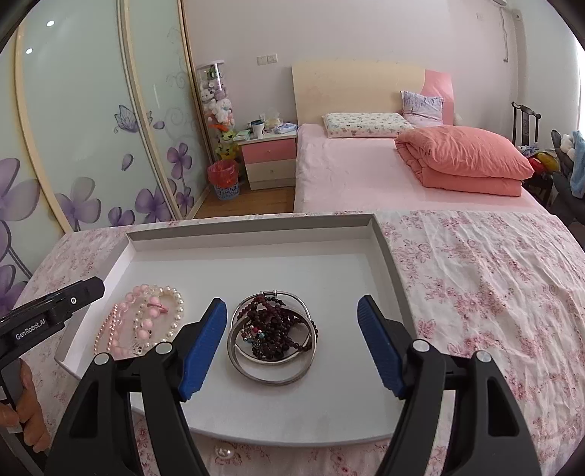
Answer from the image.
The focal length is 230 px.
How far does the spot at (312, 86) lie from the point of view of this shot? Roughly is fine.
1.7 m.
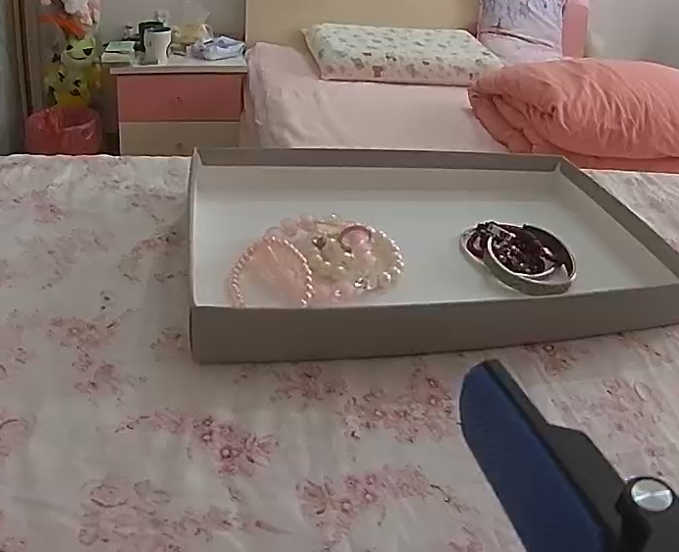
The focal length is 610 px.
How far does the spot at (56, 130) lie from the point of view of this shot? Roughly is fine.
1.8 m.
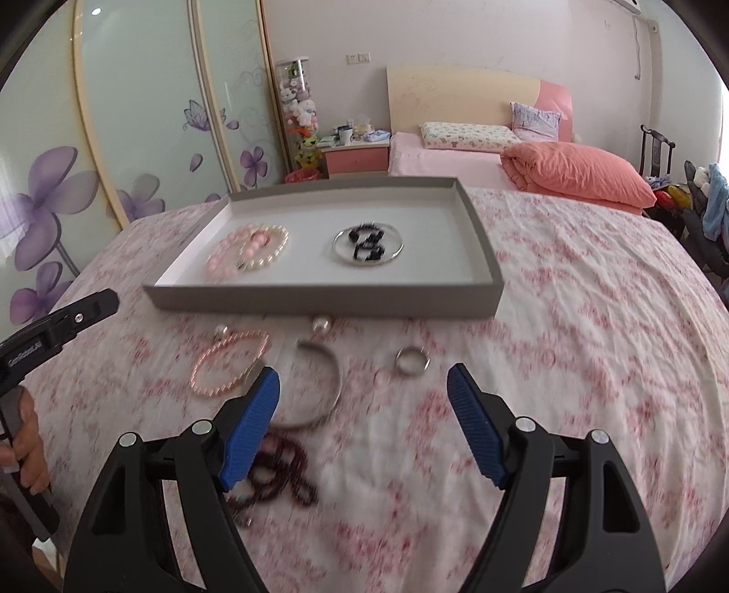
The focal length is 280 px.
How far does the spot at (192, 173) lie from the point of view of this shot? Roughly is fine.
1.1 m.
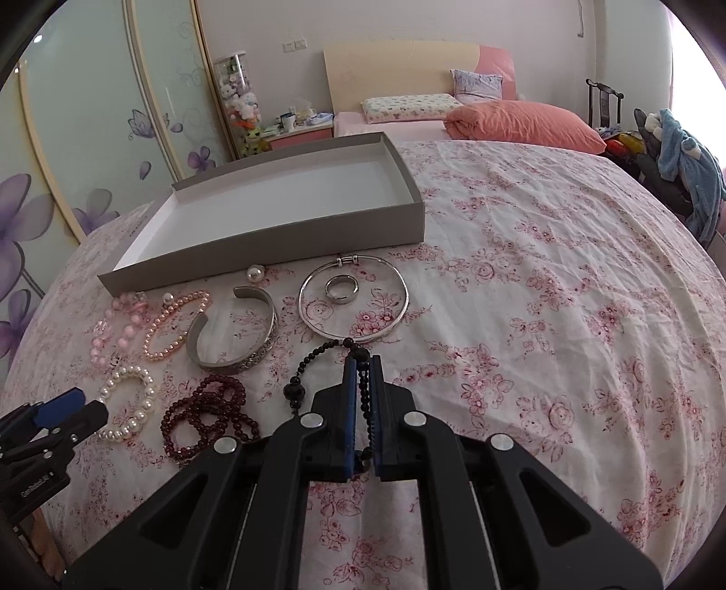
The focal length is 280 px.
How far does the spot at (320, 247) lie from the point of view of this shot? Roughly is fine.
0.2 m.
